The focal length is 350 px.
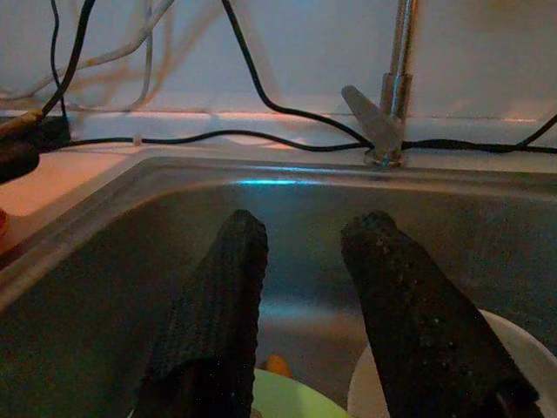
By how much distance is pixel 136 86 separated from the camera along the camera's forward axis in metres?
0.418

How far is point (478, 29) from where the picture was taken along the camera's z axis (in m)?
0.341

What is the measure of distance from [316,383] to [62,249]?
0.240 metres

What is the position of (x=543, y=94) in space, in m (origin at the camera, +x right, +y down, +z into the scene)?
(0.276, -0.116, 0.359)

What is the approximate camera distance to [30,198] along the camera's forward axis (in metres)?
0.304

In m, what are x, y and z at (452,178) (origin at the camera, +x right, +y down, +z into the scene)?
(0.166, -0.025, 0.330)

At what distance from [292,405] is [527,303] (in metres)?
0.243

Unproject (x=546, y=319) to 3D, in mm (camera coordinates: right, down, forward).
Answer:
(254, 107, 327)

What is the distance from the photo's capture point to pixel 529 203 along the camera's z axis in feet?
0.998

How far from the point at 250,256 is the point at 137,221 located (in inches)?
9.64

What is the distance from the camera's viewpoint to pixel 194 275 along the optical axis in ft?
0.237

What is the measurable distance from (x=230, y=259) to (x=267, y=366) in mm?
289

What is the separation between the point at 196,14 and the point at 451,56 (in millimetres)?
271

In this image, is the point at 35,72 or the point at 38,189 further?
the point at 35,72

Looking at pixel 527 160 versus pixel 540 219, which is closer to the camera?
pixel 540 219

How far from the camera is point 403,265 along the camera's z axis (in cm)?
7.3

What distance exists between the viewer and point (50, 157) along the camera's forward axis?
40.1 cm

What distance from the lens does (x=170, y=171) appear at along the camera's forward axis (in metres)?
0.357

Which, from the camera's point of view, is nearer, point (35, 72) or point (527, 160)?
point (527, 160)

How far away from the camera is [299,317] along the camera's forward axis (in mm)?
376

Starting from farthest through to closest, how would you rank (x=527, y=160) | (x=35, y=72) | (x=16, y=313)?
(x=35, y=72), (x=527, y=160), (x=16, y=313)

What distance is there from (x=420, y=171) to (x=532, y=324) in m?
0.183

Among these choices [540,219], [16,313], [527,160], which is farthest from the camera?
[527,160]
